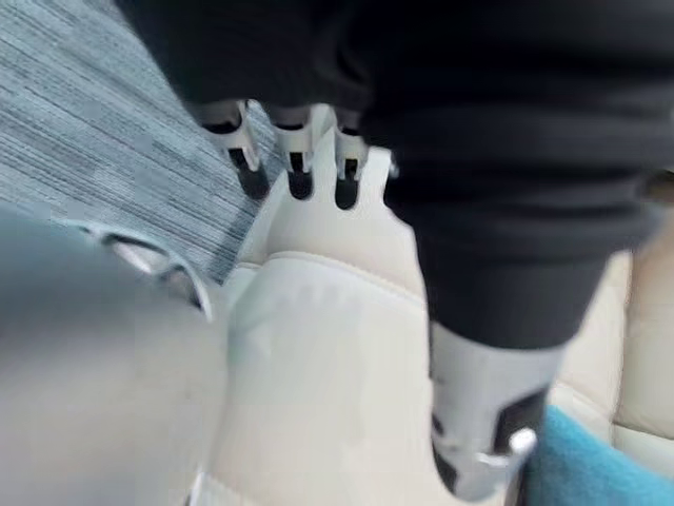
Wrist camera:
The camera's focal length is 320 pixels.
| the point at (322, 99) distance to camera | 7 centimeters. |
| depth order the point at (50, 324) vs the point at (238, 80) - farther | The point at (50, 324). |
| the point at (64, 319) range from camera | 11 centimeters. |
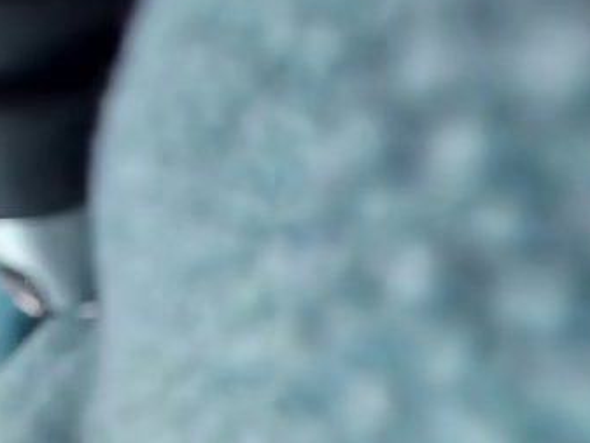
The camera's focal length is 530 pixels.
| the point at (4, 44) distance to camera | 6 centimeters. |
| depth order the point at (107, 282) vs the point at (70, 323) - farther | The point at (70, 323). |
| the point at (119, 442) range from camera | 7 centimeters. |
